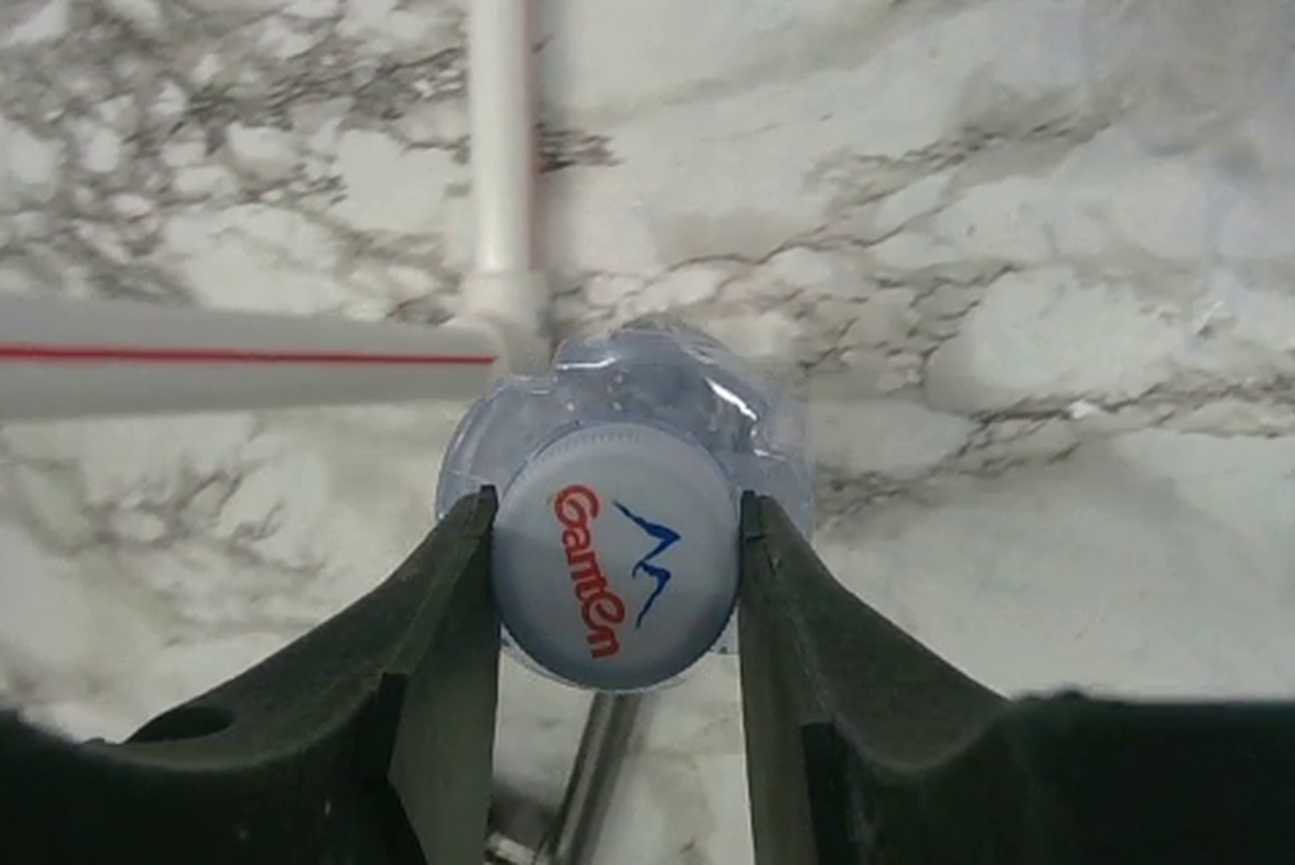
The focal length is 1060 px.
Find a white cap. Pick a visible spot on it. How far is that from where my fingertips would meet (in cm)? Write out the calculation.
Where the fingertips would meet: pixel (631, 523), depth ≈ 14.9 cm
White cap: pixel (615, 537), depth ≈ 12.7 cm
Forward = object depth − fingertip depth = 12.7 − 14.9 = -2.2 cm
Right of the fingertips ≈ -0.1 cm
Down from the fingertips ≈ -0.1 cm
Total distance = √(forward² + right² + down²) = √((-2.2)² + (-0.1)² + (-0.1)²) = 2.2 cm
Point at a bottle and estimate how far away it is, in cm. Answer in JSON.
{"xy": [625, 456], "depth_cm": 12.8}
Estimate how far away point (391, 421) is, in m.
0.435
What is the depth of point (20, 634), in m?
0.503
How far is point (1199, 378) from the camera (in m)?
0.337
